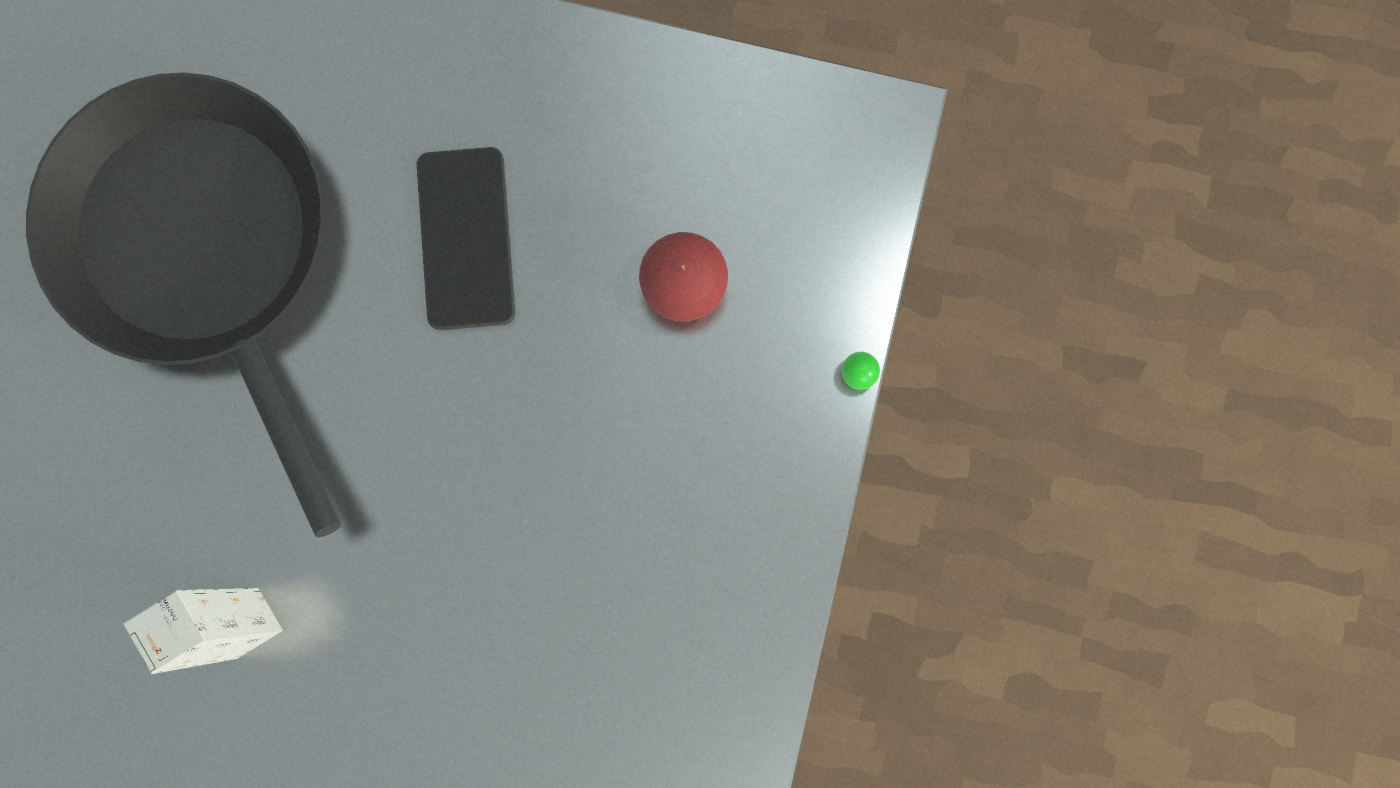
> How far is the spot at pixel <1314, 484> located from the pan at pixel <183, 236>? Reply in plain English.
Between the spot at pixel <1314, 484> and the pan at pixel <183, 236>, the distance is 1.4m.
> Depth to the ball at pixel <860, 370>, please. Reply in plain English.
In camera coordinates, the ball at pixel <860, 370> has a depth of 1.3m.
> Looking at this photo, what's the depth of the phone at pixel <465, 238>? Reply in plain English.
The phone at pixel <465, 238> appears at a camera distance of 1.3m.
